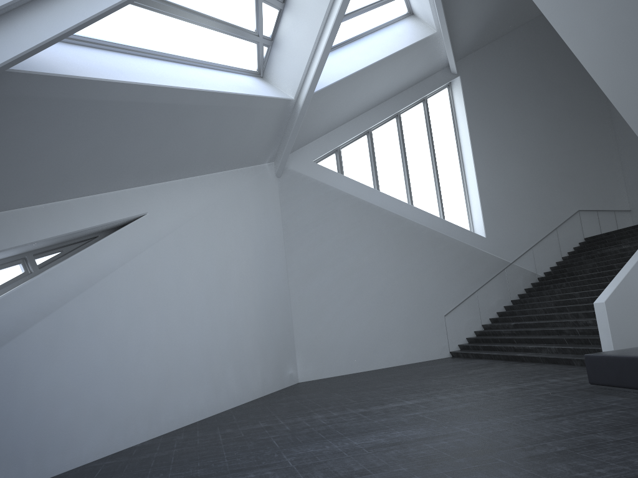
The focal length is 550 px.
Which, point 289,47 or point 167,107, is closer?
point 167,107

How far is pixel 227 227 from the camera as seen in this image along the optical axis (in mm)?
12015

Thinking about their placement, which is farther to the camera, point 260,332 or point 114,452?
point 260,332

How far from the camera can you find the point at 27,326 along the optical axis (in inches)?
262

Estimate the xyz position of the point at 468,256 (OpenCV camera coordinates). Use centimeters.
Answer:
(494, 56, 1821)

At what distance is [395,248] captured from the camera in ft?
55.1

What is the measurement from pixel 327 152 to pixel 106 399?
34.6 ft

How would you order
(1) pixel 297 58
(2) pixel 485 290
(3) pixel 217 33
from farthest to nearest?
(2) pixel 485 290, (1) pixel 297 58, (3) pixel 217 33

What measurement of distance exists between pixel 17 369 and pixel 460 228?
1451 cm

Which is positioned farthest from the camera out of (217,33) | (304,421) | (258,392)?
(258,392)

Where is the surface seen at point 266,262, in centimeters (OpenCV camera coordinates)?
(-130, 58, 1369)

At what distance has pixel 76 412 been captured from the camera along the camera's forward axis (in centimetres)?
717

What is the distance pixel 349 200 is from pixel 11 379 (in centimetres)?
1130

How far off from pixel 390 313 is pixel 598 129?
13.5 meters

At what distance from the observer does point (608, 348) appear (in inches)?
416

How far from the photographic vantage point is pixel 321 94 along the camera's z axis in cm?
1452

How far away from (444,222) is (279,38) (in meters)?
8.22

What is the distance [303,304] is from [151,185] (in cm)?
628

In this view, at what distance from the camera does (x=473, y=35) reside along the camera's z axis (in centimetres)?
1906

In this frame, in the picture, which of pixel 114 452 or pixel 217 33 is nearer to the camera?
pixel 114 452

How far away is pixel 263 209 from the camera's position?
14.0m

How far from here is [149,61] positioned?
29.9ft

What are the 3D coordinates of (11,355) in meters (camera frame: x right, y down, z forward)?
(-3.55, 1.34, 6.37)
